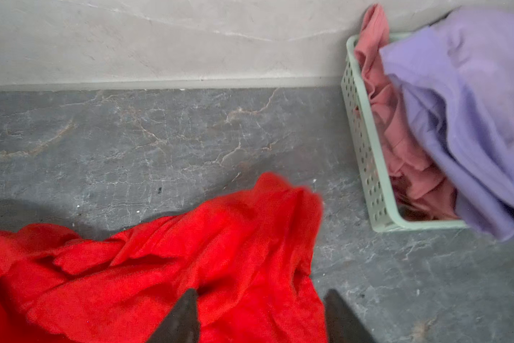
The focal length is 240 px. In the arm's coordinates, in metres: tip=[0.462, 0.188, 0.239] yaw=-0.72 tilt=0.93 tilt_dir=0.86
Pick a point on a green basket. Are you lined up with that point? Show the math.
Green basket: pixel (369, 172)
Spot straight below the gripper: (262, 294)
Error right in the picture ≈ 0.140 m
Error up in the picture ≈ 0.131 m
Picture right, in the arm's axes = (cos(yaw), sin(yaw)) = (cos(-0.72), sin(-0.72)) = (0.752, -0.659)
Picture up, in the arm's axes = (-sin(yaw), cos(yaw)) = (0.659, 0.752)
Move = error right × picture right + error up × picture up = 0.140 × (0.752, -0.659) + 0.131 × (0.659, 0.752) = (0.192, 0.006) m
New position = tip + move = (0.462, 0.188) + (0.192, 0.006) = (0.654, 0.194) m
Distance to move = √(0.192² + 0.006²) = 0.192 m
Lined up (within 0.02 m)? 0.192 ≥ 0.02, so no
